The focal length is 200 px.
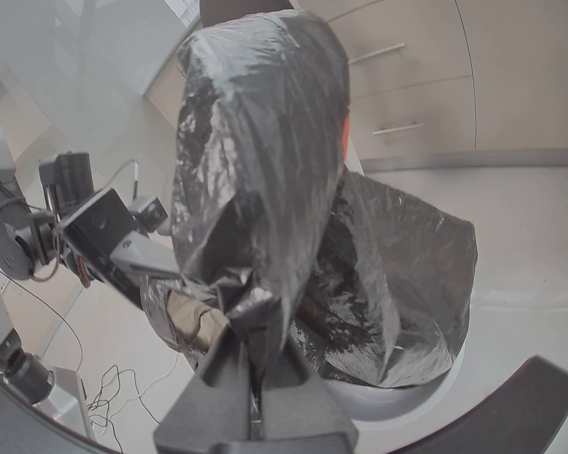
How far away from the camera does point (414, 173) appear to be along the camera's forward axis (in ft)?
2.21

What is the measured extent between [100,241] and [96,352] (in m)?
1.51

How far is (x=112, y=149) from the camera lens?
27.42 inches

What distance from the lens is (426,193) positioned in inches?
23.92

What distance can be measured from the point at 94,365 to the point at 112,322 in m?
0.31

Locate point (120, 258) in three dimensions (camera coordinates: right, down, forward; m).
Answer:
(-0.107, 0.024, 0.108)

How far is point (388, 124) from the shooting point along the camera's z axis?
0.53 m

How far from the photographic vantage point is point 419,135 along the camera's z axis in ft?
1.69

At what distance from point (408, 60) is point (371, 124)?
21.8 centimetres

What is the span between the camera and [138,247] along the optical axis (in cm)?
11.4

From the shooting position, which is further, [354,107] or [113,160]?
[113,160]

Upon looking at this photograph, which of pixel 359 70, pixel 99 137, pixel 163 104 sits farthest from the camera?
pixel 163 104

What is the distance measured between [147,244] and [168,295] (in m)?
0.04

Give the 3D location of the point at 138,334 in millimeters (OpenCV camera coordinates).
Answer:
(-698, 568, 801)

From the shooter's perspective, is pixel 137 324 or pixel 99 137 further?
pixel 137 324

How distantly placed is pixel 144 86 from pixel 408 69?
1.17 m

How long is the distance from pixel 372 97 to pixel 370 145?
16.7 centimetres

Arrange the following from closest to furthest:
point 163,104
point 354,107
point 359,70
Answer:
point 359,70
point 354,107
point 163,104

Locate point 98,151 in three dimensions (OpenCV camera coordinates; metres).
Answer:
(-0.839, -0.328, 0.646)

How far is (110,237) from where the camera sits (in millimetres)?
112

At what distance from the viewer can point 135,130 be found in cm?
76.9

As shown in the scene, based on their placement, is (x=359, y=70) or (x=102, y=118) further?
(x=102, y=118)

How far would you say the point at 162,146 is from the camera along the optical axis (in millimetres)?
902
